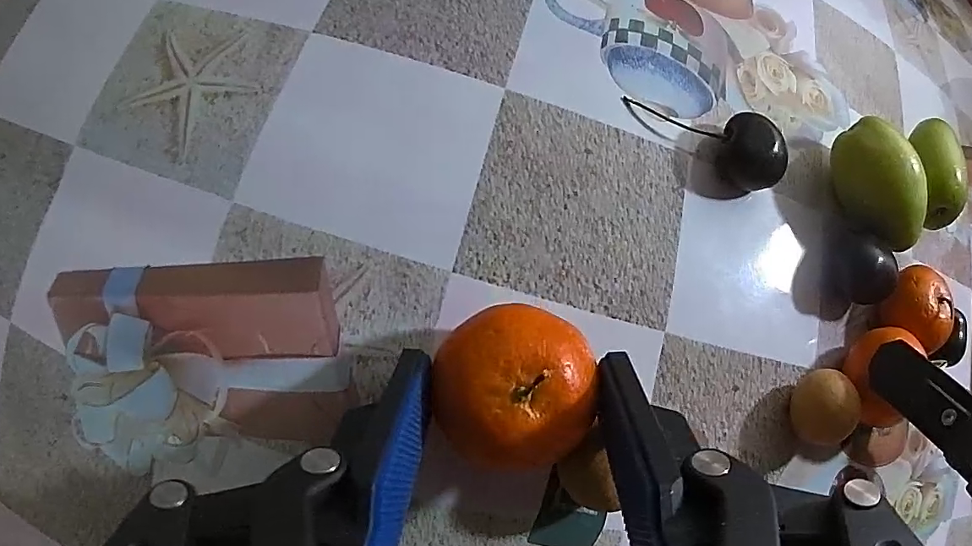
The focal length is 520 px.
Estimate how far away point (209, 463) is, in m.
0.111
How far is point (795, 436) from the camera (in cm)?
15.0
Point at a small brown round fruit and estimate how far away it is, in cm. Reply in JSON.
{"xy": [826, 404], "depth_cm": 13.4}
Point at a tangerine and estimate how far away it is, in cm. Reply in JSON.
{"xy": [920, 304], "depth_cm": 14.9}
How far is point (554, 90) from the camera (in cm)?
16.4
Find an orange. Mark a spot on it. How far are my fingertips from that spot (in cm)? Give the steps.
Where the fingertips would meet: at (507, 361), depth ≈ 13.1 cm
Orange: at (516, 373), depth ≈ 10.2 cm
Forward = object depth - fingertip depth = 10.2 - 13.1 = -2.9 cm
Right of the fingertips ≈ 0.2 cm
Down from the fingertips ≈ -0.5 cm
Distance = √(forward² + right² + down²) = √((-2.9)² + 0.2² + (-0.5)²) = 2.9 cm
